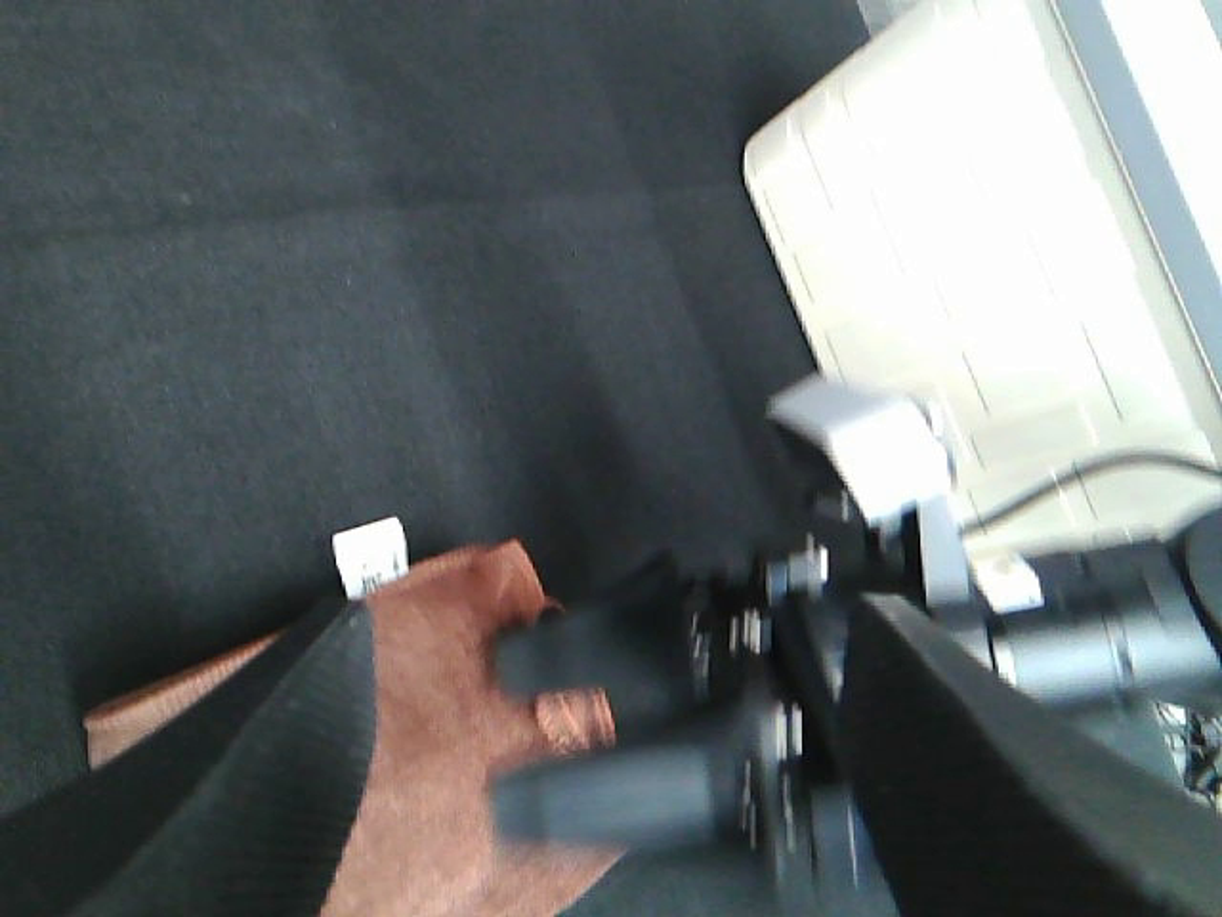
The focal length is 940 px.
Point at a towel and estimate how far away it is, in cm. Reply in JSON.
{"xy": [438, 765], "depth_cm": 33.3}
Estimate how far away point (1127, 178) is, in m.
0.416
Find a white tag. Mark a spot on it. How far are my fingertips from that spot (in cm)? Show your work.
Where the fingertips would meet: at (606, 664), depth ≈ 12.1 cm
White tag: at (369, 558), depth ≈ 34.6 cm
Forward = object depth − fingertip depth = 34.6 − 12.1 = 22.5 cm
Right of the fingertips ≈ -8.7 cm
Down from the fingertips ≈ 2.0 cm
Distance = √(forward² + right² + down²) = √(22.5² + (-8.7)² + 2.0²) = 24.2 cm
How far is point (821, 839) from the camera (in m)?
0.227
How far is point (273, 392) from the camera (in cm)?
34.2
